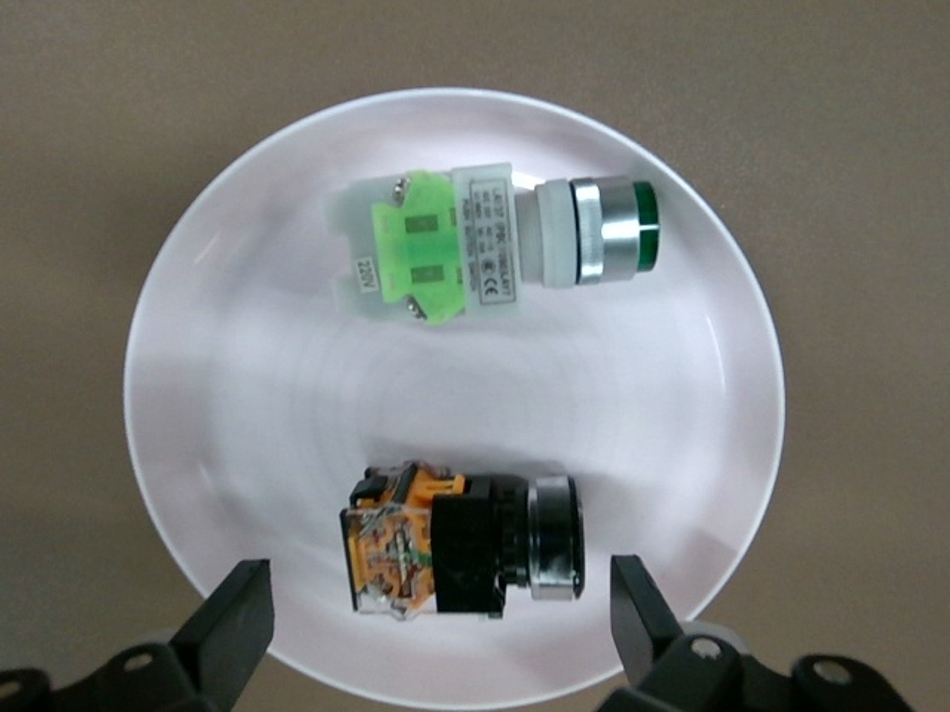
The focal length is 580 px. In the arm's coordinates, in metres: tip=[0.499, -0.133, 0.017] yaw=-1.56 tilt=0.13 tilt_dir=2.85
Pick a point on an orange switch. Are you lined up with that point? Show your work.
Orange switch: pixel (460, 542)
Where the gripper would land: (440, 567)
Offset right in the image ≈ 0.006 m
Offset up in the image ≈ 0.012 m
Image right, in the arm's axes = (cos(yaw), sin(yaw)) = (cos(-1.56), sin(-1.56)) = (0.011, -1.000)
Image up, in the arm's axes = (-sin(yaw), cos(yaw)) = (1.000, 0.011)
Move = offset right × image right + offset up × image up = 0.006 × (0.011, -1.000) + 0.012 × (1.000, 0.011) = (0.012, -0.006) m
Goal = tip + move = (0.499, -0.133) + (0.012, -0.006) = (0.511, -0.139) m
Distance to move = √(0.012² + (-0.006)²) = 0.013 m
Lined up (within 0.02 m)? 0.013 < 0.02, so yes
